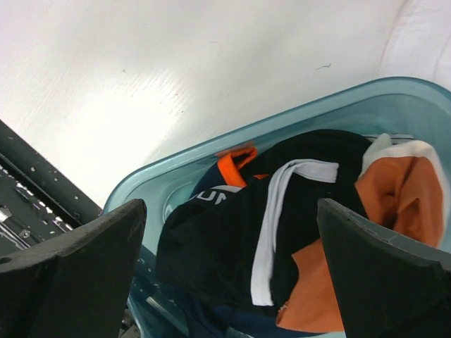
1. Is there more horizontal room between the white cloth at x=318, y=170 and the right edge of the photo than between it and the left edge?
no
2. The white cloth at x=318, y=170 lands on which side, right or left, if the image is flipped top-to-bottom?
right
3. Pushing the teal bin at x=395, y=105 from its left side in the image, would it travel toward the edge or the middle of the photo?
the edge
